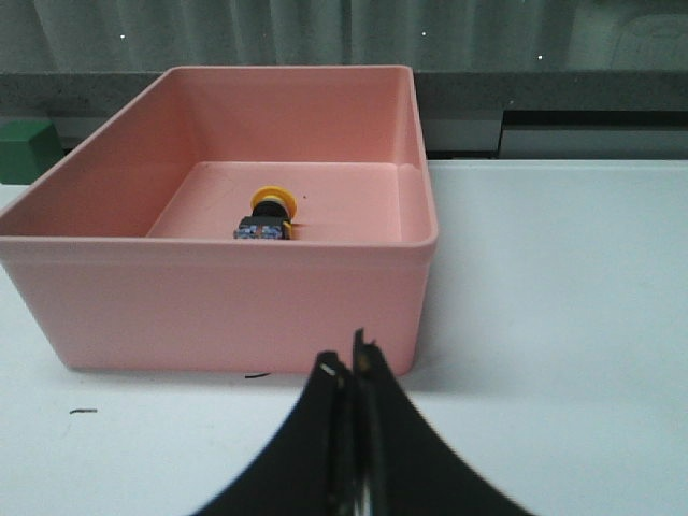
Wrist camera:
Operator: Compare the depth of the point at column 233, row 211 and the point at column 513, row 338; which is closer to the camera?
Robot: The point at column 513, row 338
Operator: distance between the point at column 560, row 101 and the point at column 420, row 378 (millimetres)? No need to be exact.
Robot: About 351 mm
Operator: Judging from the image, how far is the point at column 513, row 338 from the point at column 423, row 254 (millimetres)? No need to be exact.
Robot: About 126 mm
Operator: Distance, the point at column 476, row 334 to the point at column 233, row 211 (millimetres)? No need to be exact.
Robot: About 251 mm
